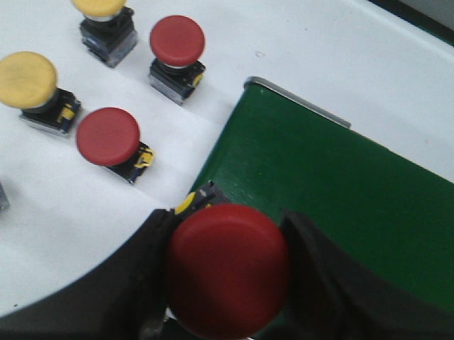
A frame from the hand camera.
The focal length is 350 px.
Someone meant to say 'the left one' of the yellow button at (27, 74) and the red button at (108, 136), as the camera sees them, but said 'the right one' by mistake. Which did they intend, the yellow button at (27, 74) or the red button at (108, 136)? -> the yellow button
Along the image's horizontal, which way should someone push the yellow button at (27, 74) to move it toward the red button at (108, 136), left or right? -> right
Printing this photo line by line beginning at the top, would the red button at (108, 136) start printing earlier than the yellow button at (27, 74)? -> no
